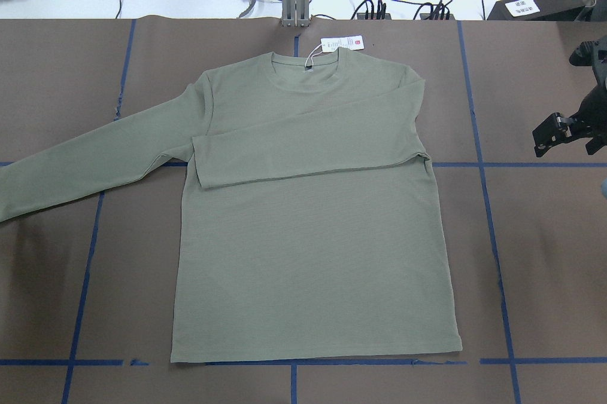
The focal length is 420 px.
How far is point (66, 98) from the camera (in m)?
0.95
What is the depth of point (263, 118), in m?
0.94
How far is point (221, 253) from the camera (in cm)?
82.6
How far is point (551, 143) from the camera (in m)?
0.68
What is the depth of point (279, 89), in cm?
96.2
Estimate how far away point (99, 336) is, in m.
0.77
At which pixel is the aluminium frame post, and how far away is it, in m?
(294, 13), 0.989 m
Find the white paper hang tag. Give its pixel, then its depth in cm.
(353, 42), 101.8 cm
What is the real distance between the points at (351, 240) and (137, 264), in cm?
42.3
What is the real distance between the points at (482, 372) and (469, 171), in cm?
40.4
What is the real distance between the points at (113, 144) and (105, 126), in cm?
5.2
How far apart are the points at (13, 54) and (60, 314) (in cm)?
64.2
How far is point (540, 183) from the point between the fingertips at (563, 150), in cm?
17.0
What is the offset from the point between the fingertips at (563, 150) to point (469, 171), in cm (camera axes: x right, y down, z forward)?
-10.0, 2.0, 16.4
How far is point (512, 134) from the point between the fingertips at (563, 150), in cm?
20.8
